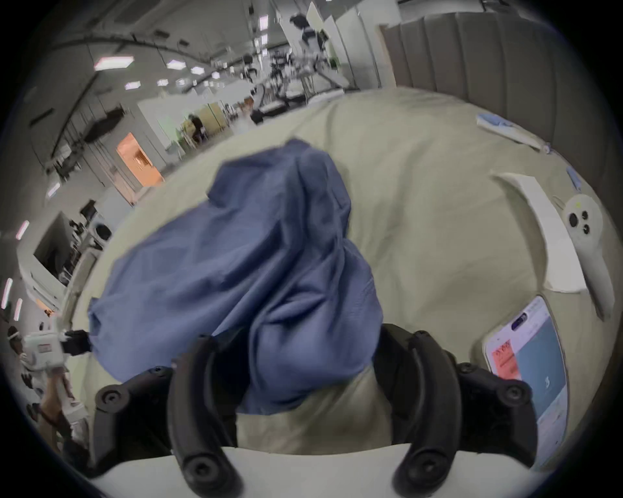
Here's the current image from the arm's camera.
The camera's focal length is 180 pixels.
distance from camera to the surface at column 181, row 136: 516 cm
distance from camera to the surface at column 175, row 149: 516 cm
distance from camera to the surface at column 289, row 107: 344 cm
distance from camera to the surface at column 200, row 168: 49 cm
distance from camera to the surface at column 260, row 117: 286 cm
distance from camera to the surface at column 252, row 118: 286 cm
